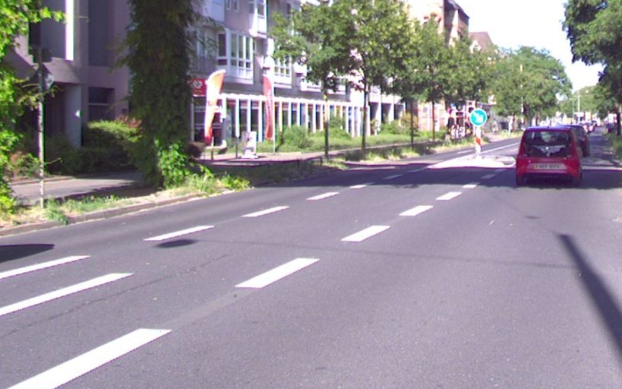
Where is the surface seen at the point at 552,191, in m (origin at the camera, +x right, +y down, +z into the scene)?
(6.17, -0.04, 18.84)

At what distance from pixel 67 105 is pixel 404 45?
13.4 m

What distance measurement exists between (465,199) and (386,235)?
21.3 ft

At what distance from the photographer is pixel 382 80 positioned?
3367cm

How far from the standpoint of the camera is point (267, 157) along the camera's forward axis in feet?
121

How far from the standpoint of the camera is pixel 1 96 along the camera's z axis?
44.9 feet

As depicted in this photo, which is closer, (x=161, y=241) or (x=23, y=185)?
(x=23, y=185)

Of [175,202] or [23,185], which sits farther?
[175,202]

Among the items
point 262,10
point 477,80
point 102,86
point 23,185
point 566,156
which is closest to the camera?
point 23,185

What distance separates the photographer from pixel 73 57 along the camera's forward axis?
27.0m

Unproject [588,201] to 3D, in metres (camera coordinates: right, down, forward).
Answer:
(6.12, 0.20, 16.15)

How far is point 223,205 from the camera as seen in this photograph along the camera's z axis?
17.8 meters

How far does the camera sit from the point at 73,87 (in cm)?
2717

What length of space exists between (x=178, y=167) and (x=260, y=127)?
24.0 meters

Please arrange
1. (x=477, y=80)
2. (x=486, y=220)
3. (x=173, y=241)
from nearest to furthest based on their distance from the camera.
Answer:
(x=173, y=241) → (x=486, y=220) → (x=477, y=80)

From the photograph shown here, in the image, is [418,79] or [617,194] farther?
[418,79]

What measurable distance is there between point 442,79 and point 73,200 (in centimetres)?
3046

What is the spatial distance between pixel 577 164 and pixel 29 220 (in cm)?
1204

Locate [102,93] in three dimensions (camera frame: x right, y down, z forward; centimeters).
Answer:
(-757, -372, 2990)

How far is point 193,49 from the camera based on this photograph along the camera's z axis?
19156 millimetres

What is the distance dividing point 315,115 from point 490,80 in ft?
48.5

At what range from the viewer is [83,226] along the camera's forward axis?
48.3 feet

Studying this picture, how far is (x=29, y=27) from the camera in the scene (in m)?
13.6
